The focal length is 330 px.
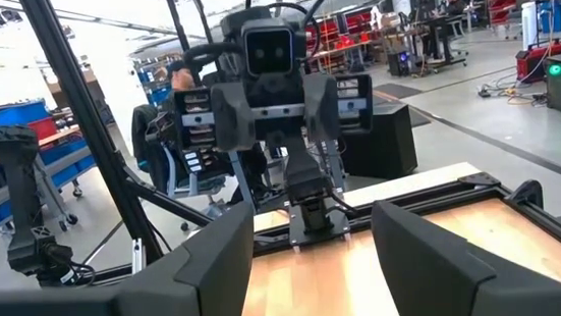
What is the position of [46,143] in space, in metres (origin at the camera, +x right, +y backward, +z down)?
(-2.429, -3.433, -0.154)

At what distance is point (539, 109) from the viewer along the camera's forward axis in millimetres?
3225

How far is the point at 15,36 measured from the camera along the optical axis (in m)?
4.247

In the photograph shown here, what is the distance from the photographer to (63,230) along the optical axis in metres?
3.485

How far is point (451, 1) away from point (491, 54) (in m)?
1.252

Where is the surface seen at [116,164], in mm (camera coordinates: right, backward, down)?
(-313, -633, 12)

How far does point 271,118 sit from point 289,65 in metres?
0.054

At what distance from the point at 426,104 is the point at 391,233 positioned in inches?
191.04

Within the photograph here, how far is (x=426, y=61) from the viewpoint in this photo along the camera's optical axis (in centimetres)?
572.5

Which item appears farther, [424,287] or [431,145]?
[431,145]

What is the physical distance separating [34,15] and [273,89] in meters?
0.502

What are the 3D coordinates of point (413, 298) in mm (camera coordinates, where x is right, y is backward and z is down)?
(32, -79, 34)

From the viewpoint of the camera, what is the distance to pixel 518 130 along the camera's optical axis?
9.463 ft

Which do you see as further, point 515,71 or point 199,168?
point 515,71

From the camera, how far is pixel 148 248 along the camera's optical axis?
2.268ft

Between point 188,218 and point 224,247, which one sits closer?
point 224,247

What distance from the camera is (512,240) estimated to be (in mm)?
527

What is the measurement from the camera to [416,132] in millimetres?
3562

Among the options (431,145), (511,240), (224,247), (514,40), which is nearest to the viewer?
(224,247)

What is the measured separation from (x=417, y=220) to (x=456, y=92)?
520.9 centimetres

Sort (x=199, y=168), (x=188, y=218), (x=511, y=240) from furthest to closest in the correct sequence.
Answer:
(x=199, y=168)
(x=188, y=218)
(x=511, y=240)

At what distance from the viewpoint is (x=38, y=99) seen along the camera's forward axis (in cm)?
355.6

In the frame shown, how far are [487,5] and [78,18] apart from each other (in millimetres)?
6339
